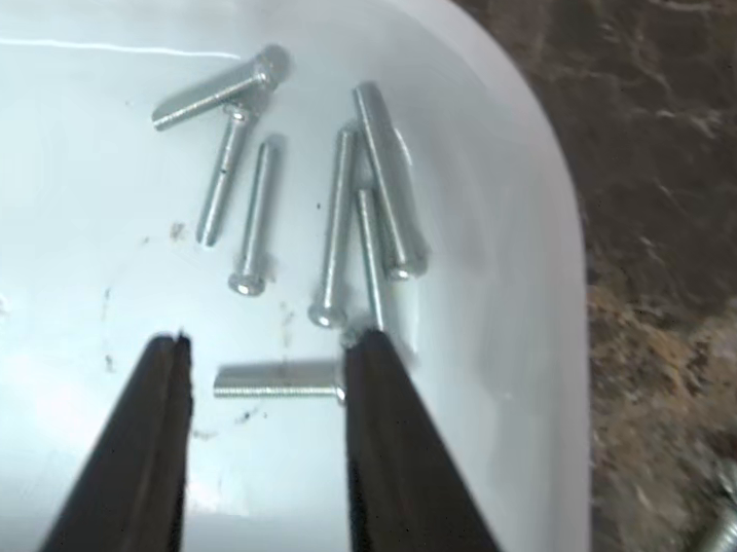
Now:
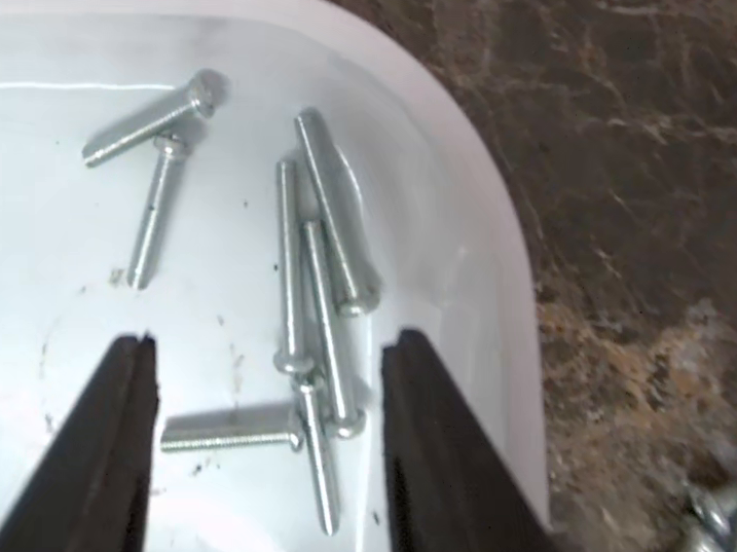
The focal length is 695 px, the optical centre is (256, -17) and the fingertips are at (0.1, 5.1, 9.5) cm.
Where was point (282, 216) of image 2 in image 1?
[339, 181]
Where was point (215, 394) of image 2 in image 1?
[265, 348]
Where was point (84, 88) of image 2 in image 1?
[156, 53]
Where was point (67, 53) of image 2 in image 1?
[140, 17]
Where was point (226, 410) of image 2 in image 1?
[275, 363]
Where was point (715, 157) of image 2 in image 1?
out of view
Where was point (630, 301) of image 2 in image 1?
[672, 288]
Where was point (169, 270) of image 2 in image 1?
[231, 229]
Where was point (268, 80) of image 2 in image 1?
[332, 54]
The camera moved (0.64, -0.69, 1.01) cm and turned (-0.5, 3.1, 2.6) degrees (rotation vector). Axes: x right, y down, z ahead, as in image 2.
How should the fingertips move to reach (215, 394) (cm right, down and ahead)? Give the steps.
Match in image 1: (265, 348)
Lens distortion: small
With the camera's turn undone = (265, 348) rotated by (0.5, -3.1, -2.6) degrees = (244, 340)
Parallax in y = 340 - 394 = -54 px
Pixels from centre = 340 - (-17) = 357 px
Depth = (focal length * move down - pixels from centre * move ahead) / parallax = (695 * (-0.69) - 357 * 1.01) / (-54) = (-479.55 - 360.57) / (-54) = -840.12 / (-54) = 15.6 cm
Right of the camera ~ -0.9 cm
Down from the camera ~ 8.6 cm
Offset = (right, down, depth) - fingertips = (-0.9, 8.6, 15.6) - (0.1, 5.1, 9.5) = (-1.0, 3.5, 6.1) cm
Between the fingers? no
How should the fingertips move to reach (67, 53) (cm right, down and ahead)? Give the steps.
Match in image 1: (140, 17)
Lens distortion: small
With the camera's turn undone = (140, 17) rotated by (0.5, -3.1, -2.6) degrees = (103, 17)
Parallax in x = 103 - 67 = 36 px
Pixels from centre = 103 - 256 = -153 px
Depth = (focal length * move right - pixels from centre * move ahead) / parallax = (695 * 0.64 - (-153) * 1.01) / 36 = (444.8 - (-154.53)) / 36 = 599.33 / 36 = 16.6 cm
Right of the camera = (x - centre x) * depth / focal length = (67 - 256) * 16.6 / 695 = -4.5 cm
Down from the camera = (y - centre y) * depth / focal length = (53 - (-17)) * 16.6 / 695 = 1.7 cm
Offset = (right, down, depth) - fingertips = (-4.5, 1.7, 16.6) - (0.1, 5.1, 9.5) = (-4.6, -3.4, 7.1) cm
Between the fingers? no
